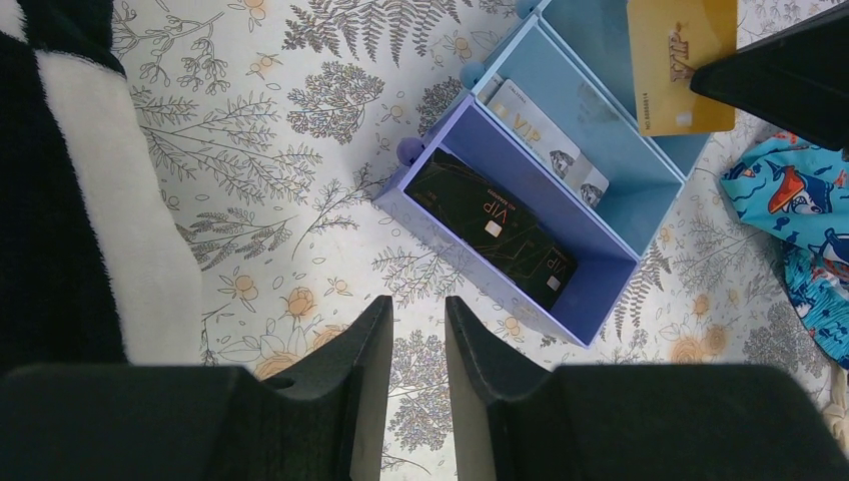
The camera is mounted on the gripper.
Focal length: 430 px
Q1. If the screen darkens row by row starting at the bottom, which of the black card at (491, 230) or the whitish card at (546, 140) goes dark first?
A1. The black card.

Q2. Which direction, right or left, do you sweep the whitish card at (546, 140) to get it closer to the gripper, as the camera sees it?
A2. Left.

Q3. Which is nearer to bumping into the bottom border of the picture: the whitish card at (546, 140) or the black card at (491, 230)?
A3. The black card.

